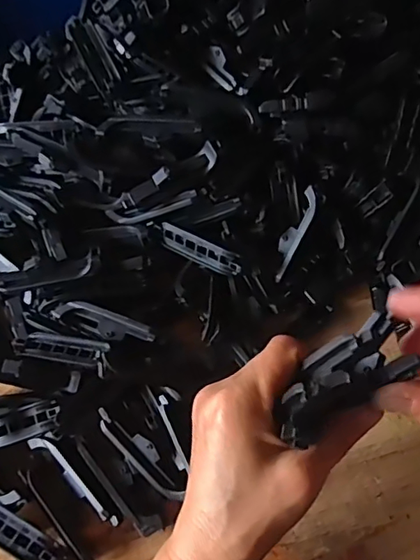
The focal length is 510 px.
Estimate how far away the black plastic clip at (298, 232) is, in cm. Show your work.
Opposite edges: (317, 194), (275, 278)
Actual size: about 6.7 cm
Size in pixels = sqrt((317 - 275)^2 + (278 - 194)^2) = 94 px
Depth = focal length * actual size / size in pixels = 510 * 6.7 / 94 = 36.4 cm
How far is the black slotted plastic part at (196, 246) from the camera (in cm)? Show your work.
Opposite edges: (161, 233), (242, 271)
Actual size: about 6.1 cm
Size in pixels = sqrt((242 - 161)^2 + (271 - 233)^2) = 89 px
Depth = focal length * actual size / size in pixels = 510 * 6.1 / 89 = 35.0 cm
